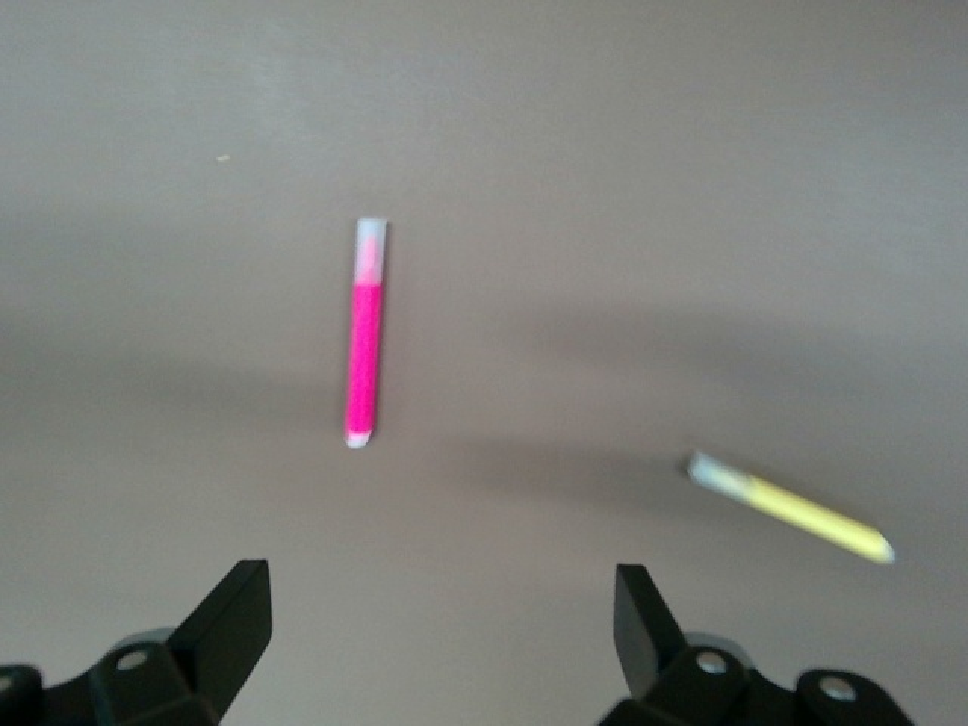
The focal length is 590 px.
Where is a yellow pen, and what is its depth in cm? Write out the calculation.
Position in the image: (794, 508)
Edge pixels: (680, 459), (895, 554)
Size in pixels = √((895 − 680)² + (554 − 459)²) = 235 px
Physical size ≈ 15.4 cm
Depth = focal length × physical size / size in pixels = 590 × 15.4 / 235 = 38.7 cm
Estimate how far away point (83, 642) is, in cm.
41.5
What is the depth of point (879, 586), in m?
0.374
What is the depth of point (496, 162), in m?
0.320
